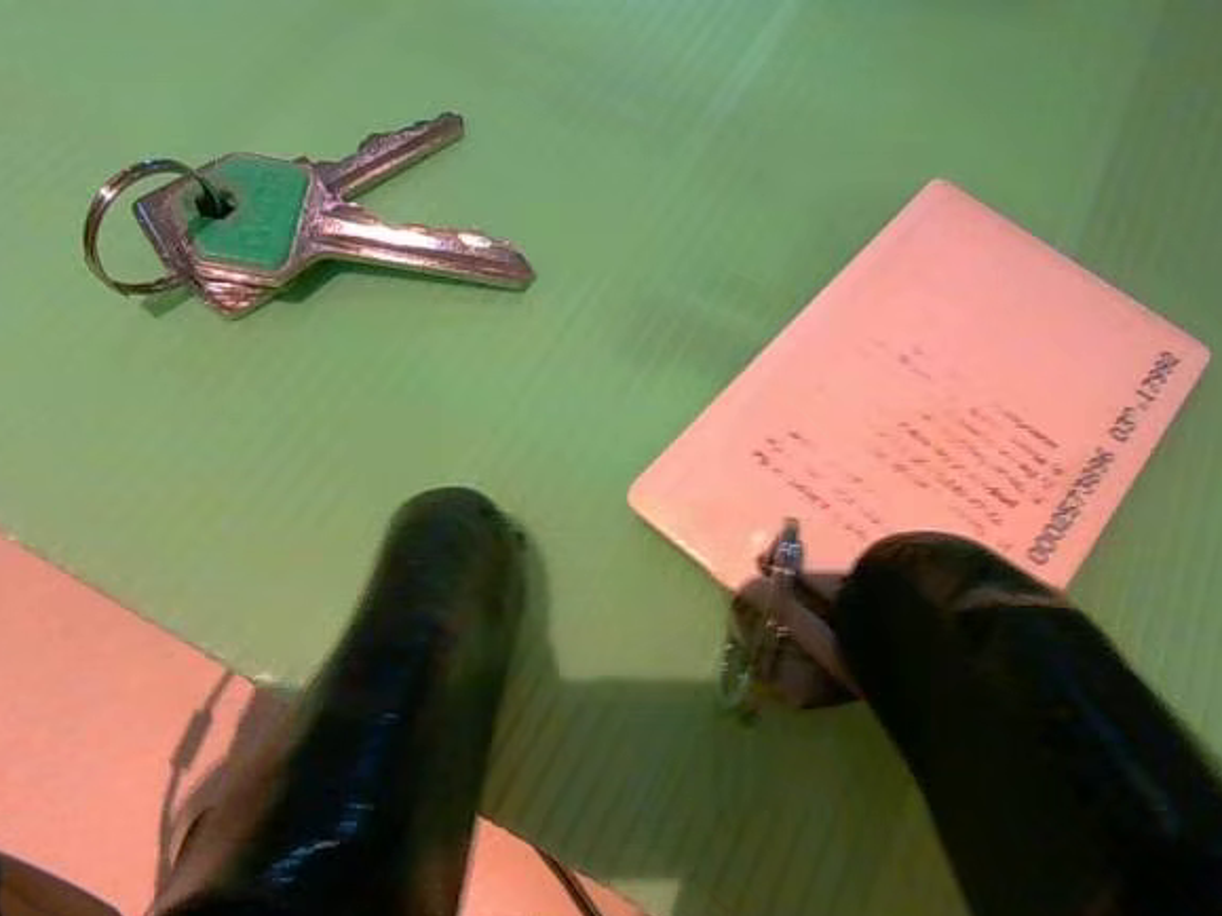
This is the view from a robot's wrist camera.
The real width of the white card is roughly 0.053 m.
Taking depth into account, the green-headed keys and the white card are 0.102 m apart.
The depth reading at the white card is 0.125 m.
